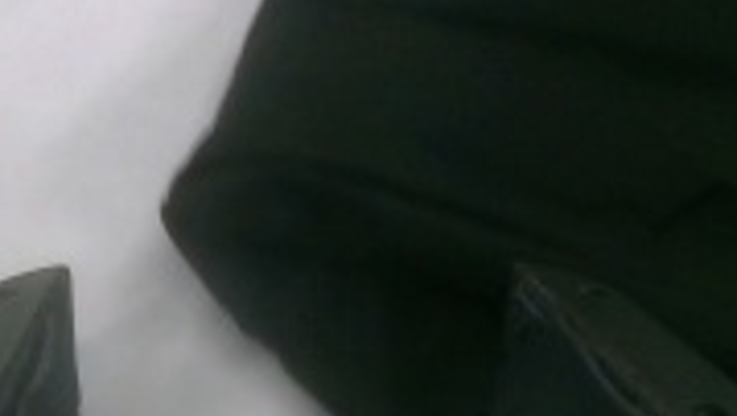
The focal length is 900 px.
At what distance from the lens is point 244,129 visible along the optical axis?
0.127 meters

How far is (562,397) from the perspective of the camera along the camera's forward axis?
0.300ft

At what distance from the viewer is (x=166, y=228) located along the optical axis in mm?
128

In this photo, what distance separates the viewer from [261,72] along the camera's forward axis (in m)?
0.136

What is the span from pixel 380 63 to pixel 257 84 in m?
0.023

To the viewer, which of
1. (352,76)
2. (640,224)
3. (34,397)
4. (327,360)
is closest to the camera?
(34,397)

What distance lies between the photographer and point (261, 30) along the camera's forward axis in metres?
0.144

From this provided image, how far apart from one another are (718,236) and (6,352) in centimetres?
13.6

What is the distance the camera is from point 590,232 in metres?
0.158

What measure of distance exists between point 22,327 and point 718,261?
0.130 metres

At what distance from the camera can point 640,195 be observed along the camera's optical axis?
0.167 metres

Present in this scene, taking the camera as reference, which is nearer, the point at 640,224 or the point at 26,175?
the point at 26,175

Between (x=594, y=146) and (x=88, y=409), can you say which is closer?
(x=88, y=409)

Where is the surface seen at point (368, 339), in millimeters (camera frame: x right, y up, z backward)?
(0, -18, -125)

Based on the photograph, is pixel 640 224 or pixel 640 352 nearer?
pixel 640 352

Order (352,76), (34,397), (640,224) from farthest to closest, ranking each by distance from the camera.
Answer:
(640,224)
(352,76)
(34,397)

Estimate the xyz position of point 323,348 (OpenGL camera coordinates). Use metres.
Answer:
(-0.006, -0.019, -0.121)

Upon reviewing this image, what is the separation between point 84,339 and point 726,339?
4.27 inches

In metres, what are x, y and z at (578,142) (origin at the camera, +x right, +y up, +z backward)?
(0.035, 0.011, -0.164)

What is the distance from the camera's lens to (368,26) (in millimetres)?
150

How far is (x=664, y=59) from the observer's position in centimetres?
17.9

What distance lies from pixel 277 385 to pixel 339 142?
0.120 feet
